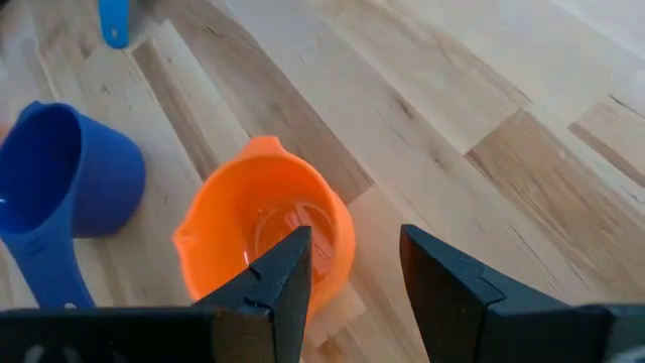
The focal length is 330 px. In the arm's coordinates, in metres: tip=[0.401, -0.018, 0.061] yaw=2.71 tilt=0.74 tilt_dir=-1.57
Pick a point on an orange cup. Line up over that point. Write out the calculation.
Orange cup: at (265, 196)
Spot straight below the gripper: (395, 254)
Error right in the image ~ -0.065 m
Error up in the image ~ 0.031 m
Image right, in the arm's axes = (cos(yaw), sin(yaw)) = (cos(2.71), sin(2.71)) = (-0.908, 0.418)
Image up, in the arm's axes = (-sin(yaw), cos(yaw)) = (-0.418, -0.908)
Move = error right * image right + error up * image up = -0.065 * (-0.908, 0.418) + 0.031 * (-0.418, -0.908) = (0.046, -0.055) m
Goal = tip + move = (0.401, -0.018) + (0.046, -0.055) = (0.447, -0.073) m
Length of the move = sqrt(0.046**2 + (-0.055)**2) = 0.072 m
Lined up before the move (within 0.02 m)? 0.072 >= 0.02, so no
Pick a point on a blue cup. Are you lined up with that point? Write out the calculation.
Blue cup: at (91, 182)
Spot straight below the gripper: (395, 254)
Error right in the image ~ -0.167 m
Error up in the image ~ 0.042 m
Image right, in the arm's axes = (cos(yaw), sin(yaw)) = (cos(2.71), sin(2.71)) = (-0.908, 0.418)
Image up, in the arm's axes = (-sin(yaw), cos(yaw)) = (-0.418, -0.908)
Move = error right * image right + error up * image up = -0.167 * (-0.908, 0.418) + 0.042 * (-0.418, -0.908) = (0.134, -0.108) m
Goal = tip + move = (0.401, -0.018) + (0.134, -0.108) = (0.535, -0.126) m
Length of the move = sqrt(0.134**2 + (-0.108)**2) = 0.172 m
Lined up (within 0.02 m)? 0.172 >= 0.02, so no
